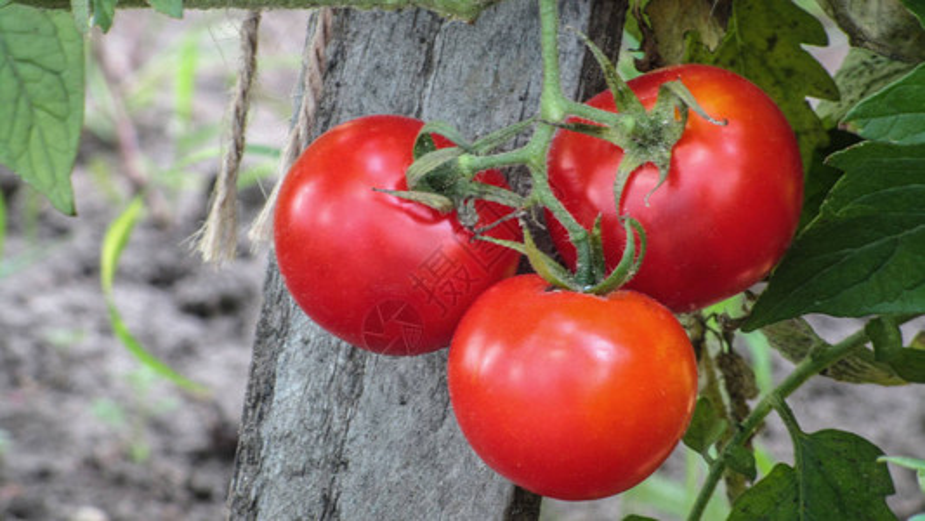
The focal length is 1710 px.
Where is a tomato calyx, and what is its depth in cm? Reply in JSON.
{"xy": [639, 122], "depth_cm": 42.8}
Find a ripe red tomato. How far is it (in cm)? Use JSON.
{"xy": [698, 193], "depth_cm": 43.4}
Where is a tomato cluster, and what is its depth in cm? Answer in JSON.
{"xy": [524, 327], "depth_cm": 41.8}
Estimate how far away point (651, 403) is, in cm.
41.5
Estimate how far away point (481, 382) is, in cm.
42.2
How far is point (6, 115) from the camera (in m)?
0.486
